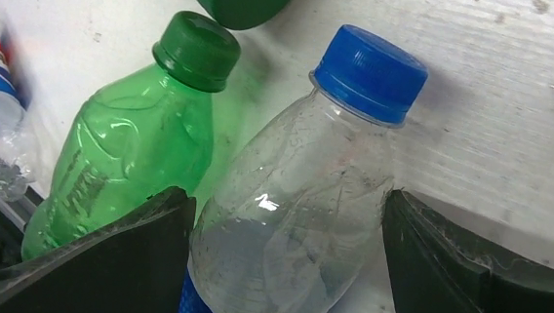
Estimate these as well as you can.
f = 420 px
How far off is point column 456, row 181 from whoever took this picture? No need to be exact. Roughly 14 centimeters
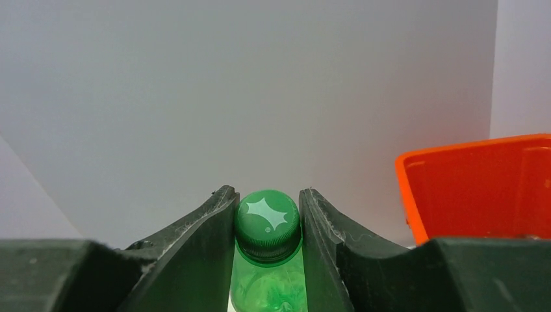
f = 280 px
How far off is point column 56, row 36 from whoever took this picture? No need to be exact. Roughly 61 centimeters
